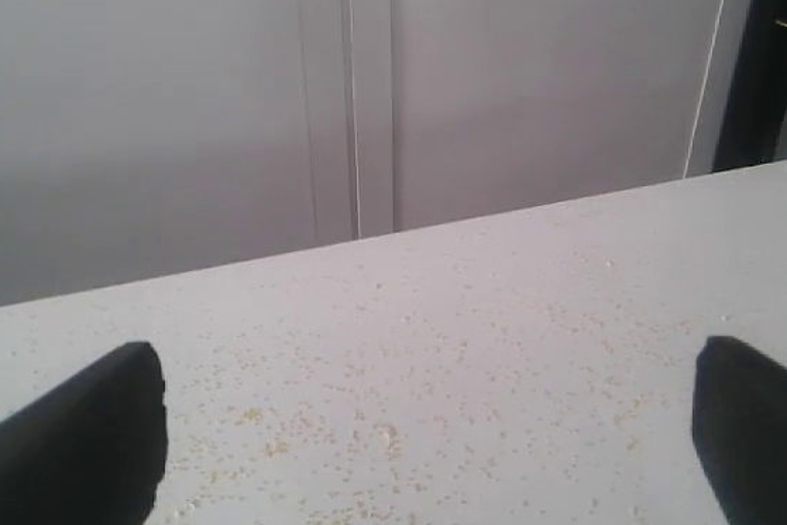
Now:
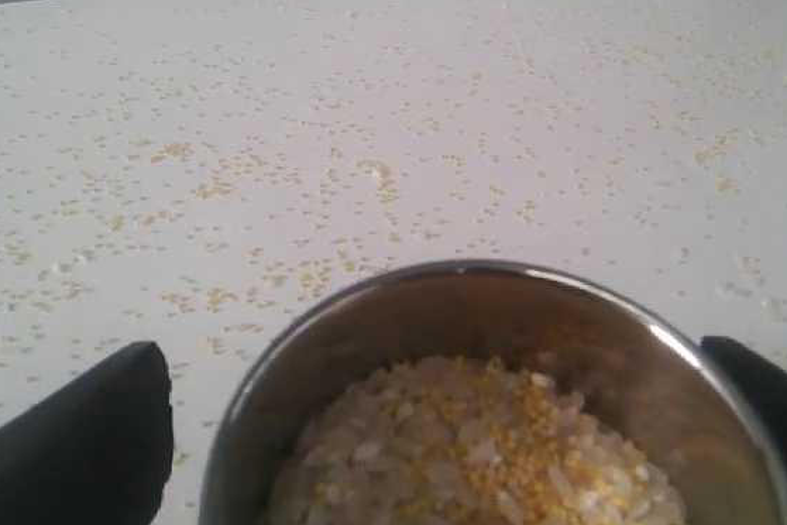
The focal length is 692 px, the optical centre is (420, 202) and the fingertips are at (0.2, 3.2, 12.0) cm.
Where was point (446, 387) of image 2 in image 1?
out of view
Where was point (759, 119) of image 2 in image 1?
[668, 383]
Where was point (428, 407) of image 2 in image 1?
out of view
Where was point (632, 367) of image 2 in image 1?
out of view
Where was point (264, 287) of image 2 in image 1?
out of view
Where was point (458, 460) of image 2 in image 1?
out of view
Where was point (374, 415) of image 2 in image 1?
out of view
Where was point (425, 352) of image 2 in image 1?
out of view
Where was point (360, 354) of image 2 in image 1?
out of view
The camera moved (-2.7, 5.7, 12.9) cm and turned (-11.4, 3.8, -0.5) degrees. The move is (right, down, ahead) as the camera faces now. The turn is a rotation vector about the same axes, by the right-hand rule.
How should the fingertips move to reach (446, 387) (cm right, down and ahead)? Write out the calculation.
Match in image 1: out of view, so can't triangulate
Estimated depth ≈ 10.9 cm
Right of the camera = (x - centre x) * depth / focal length = (446 - 420) * 10.9 / 692 = 0.4 cm
Down from the camera = (y - centre y) * depth / focal length = (387 - 202) * 10.9 / 692 = 2.9 cm
From the fingertips = (right, down, depth) - fingertips = (0.4, 2.9, 10.9) - (0.2, 3.2, 12.0) = (0.2, -0.3, -1.1) cm
Between the fingers? yes
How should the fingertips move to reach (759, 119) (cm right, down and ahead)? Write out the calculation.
Match in image 1: (668, 383)
Lens distortion: small
Without the rotation = (668, 383) rotated by (11.4, -3.8, 0.5) degrees = (610, 241)
Shift in x = 610 - 759 = -149 px
Pixels from centre = 610 - 420 = 190 px
Depth = (focal length * move right - pixels from centre * move ahead) / shift = (692 * (-2.7) - 190 * 12.9) / (-149) = (-1868.4 - 2451) / (-149) = -4319.4 / (-149) = 29.0 cm
Right of the camera = (x - centre x) * depth / focal length = (759 - 420) * 29.0 / 692 = 14.2 cm
Down from the camera = (y - centre y) * depth / focal length = (119 - 202) * 29.0 / 692 = -3.5 cm
From the fingertips = (right, down, depth) - fingertips = (14.2, -3.5, 29.0) - (0.2, 3.2, 12.0) = (14.0, -6.7, 17.0) cm
Between the fingers? no
